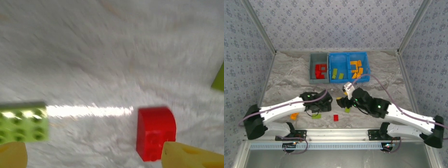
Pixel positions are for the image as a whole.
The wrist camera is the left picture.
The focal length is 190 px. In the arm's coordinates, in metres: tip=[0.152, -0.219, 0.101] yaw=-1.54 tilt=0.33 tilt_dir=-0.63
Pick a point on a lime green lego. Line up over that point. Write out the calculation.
Lime green lego: at (8, 123)
Spot straight below the gripper: (75, 102)
Offset right in the image: about -0.058 m
Offset up in the image: about -0.012 m
Image right, in the arm's axes = (cos(yaw), sin(yaw)) = (cos(-1.54), sin(-1.54)) = (0.031, -1.000)
Image up, in the arm's axes = (-sin(yaw), cos(yaw)) = (1.000, 0.031)
Move = offset right * image right + offset up * image up = -0.058 * (0.031, -1.000) + (-0.012) * (1.000, 0.031) = (-0.014, 0.058) m
Target = tip + move = (0.152, -0.219) + (-0.014, 0.058) = (0.138, -0.161) m
Length of the move = sqrt((-0.014)^2 + 0.058^2) = 0.060 m
Lined up already (within 0.02 m)? 0.060 >= 0.02, so no
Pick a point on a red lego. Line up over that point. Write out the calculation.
Red lego: at (155, 133)
Spot straight below the gripper: (75, 102)
Offset right in the image: about 0.072 m
Offset up in the image: about -0.029 m
Image right, in the arm's axes = (cos(yaw), sin(yaw)) = (cos(-1.54), sin(-1.54)) = (0.031, -1.000)
Image up, in the arm's axes = (-sin(yaw), cos(yaw)) = (1.000, 0.031)
Move = offset right * image right + offset up * image up = 0.072 * (0.031, -1.000) + (-0.029) * (1.000, 0.031) = (-0.027, -0.073) m
Target = tip + move = (0.152, -0.219) + (-0.027, -0.073) = (0.125, -0.292) m
Length of the move = sqrt((-0.027)^2 + (-0.073)^2) = 0.078 m
Lined up already (within 0.02 m)? 0.078 >= 0.02, so no
